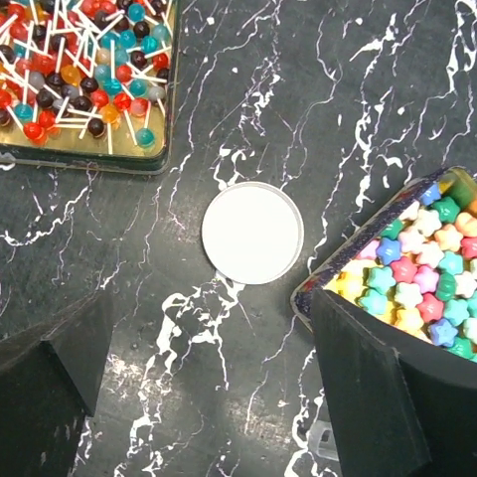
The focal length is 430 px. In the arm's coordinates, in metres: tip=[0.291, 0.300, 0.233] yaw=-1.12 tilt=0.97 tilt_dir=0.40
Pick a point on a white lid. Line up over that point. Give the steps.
White lid: at (252, 228)
Where the gripper would land: (193, 289)
Gap right in the picture ≈ 0.050 m
Gap up in the picture ≈ 0.051 m
Picture right, in the arm's axes = (cos(yaw), sin(yaw)) = (cos(-1.12), sin(-1.12)) = (0.436, -0.900)
Picture up, in the arm's axes = (-sin(yaw), cos(yaw)) = (0.900, 0.436)
Move = gap right · picture right + gap up · picture up = 0.050 · (0.436, -0.900) + 0.051 · (0.900, 0.436) = (0.068, -0.023) m
Goal = tip + move = (0.291, 0.300) + (0.068, -0.023) = (0.359, 0.277) m
Length of the move = √(0.068² + (-0.023)²) = 0.072 m
Already lined up (within 0.02 m)? 0.072 ≥ 0.02, so no
